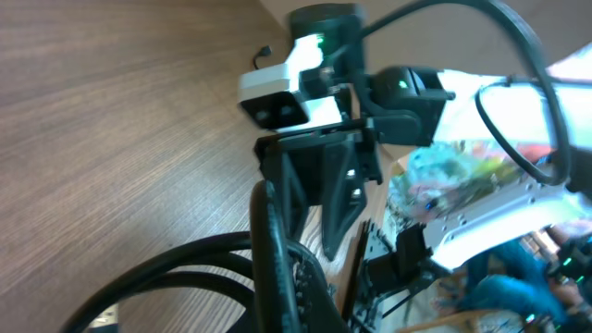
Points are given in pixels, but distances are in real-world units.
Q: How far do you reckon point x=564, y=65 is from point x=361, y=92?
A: 782 mm
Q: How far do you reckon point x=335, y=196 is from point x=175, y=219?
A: 251 mm
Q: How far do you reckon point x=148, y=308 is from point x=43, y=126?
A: 226 mm
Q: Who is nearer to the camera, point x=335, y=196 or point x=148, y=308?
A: point x=335, y=196
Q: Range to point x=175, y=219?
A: 373 mm
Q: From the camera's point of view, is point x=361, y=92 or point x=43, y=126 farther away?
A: point x=43, y=126
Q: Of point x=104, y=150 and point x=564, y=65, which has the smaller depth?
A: point x=104, y=150
